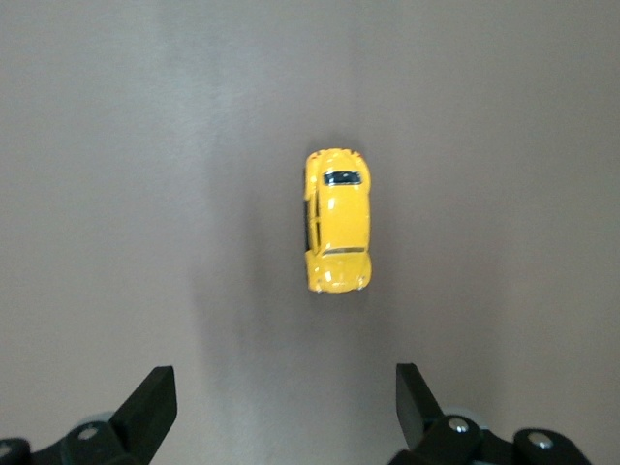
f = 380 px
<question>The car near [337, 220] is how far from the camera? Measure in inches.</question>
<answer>10.3 in or so.</answer>
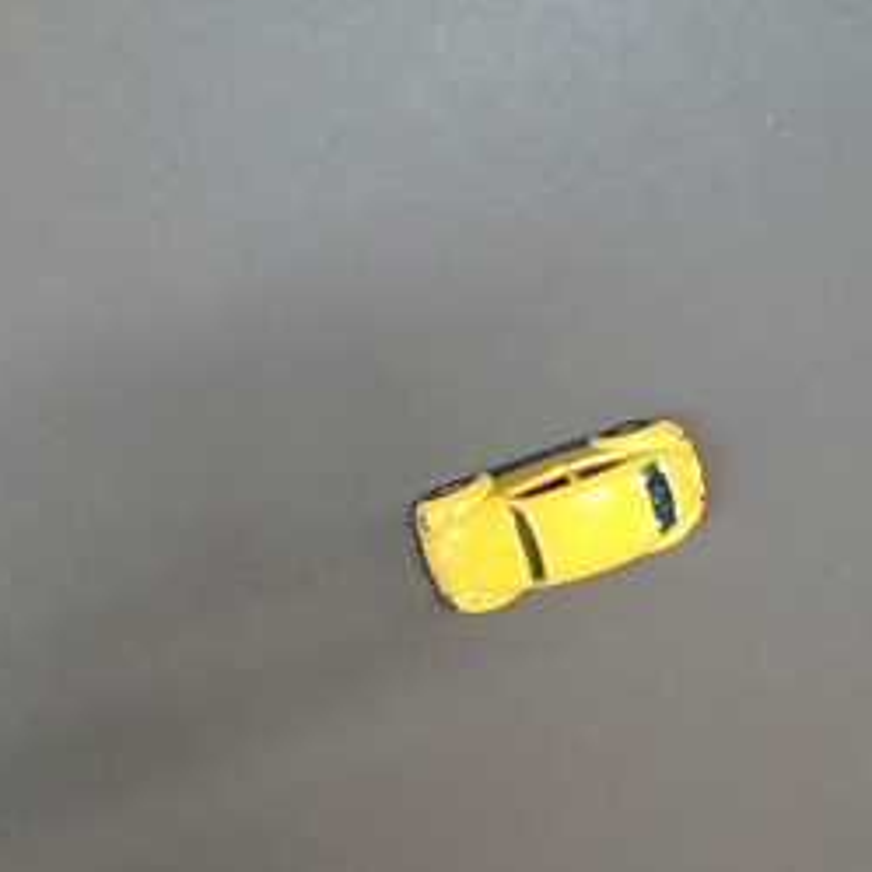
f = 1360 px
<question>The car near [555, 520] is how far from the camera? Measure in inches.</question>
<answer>19.1 in or so.</answer>
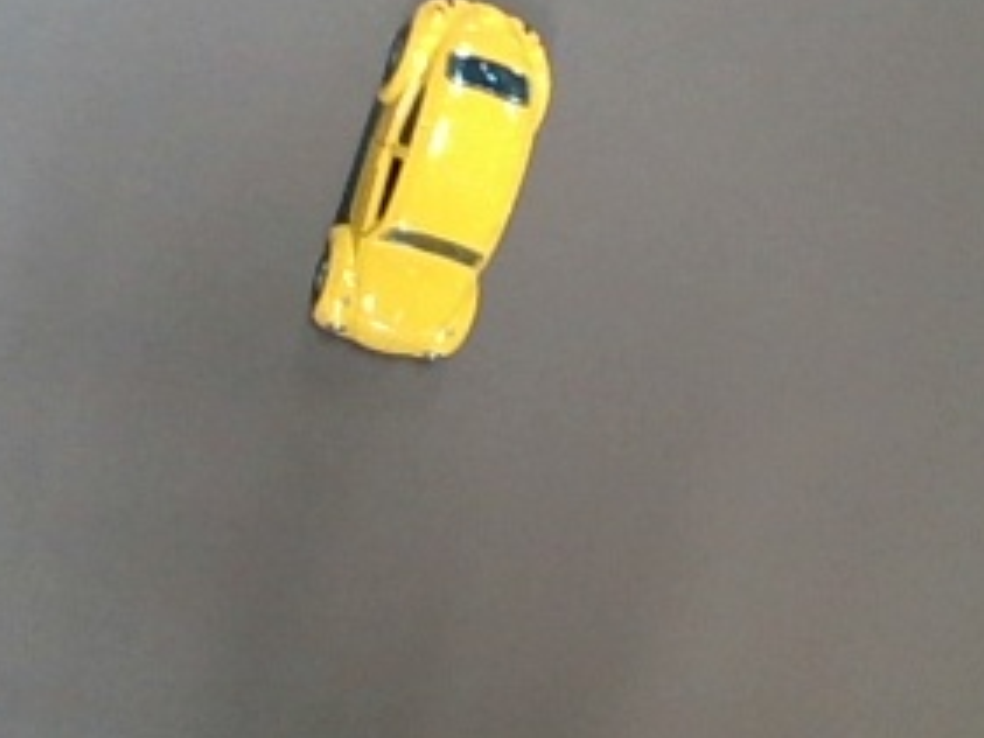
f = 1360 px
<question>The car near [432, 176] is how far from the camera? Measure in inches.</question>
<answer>15.1 in or so.</answer>
